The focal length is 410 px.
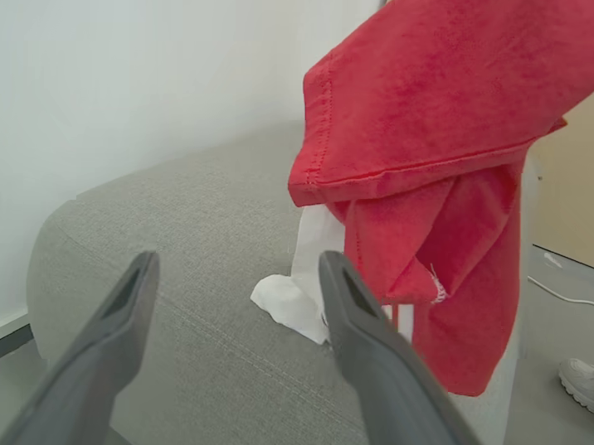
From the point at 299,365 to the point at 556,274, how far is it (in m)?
1.32

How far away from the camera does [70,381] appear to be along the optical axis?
64 mm

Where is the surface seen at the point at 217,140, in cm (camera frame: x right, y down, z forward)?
(-18.3, -19.2, 93.3)

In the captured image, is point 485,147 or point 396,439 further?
point 485,147

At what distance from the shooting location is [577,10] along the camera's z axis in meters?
0.19

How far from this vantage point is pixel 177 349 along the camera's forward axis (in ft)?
1.22

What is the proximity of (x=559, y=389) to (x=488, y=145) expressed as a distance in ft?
2.98

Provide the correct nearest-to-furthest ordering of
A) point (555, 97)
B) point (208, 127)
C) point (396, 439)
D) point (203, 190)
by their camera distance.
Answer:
point (396, 439)
point (555, 97)
point (203, 190)
point (208, 127)

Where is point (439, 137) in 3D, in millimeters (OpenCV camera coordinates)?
(70, -42, 214)

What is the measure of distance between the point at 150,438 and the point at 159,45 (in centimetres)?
61.3

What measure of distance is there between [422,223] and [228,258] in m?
0.24

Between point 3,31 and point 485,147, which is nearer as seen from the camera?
point 485,147

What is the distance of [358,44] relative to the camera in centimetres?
23.2

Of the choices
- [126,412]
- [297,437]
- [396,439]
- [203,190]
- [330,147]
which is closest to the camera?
[396,439]

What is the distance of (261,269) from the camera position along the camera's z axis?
0.42 m

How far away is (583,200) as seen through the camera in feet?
4.59

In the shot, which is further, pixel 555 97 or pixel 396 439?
pixel 555 97

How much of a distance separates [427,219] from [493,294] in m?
0.07

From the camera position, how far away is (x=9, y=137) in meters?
0.50

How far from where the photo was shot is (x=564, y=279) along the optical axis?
1.36 meters

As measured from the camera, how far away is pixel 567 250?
1.48 meters

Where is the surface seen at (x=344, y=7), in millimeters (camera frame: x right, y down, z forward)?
(136, -627, 1232)

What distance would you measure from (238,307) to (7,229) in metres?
0.41
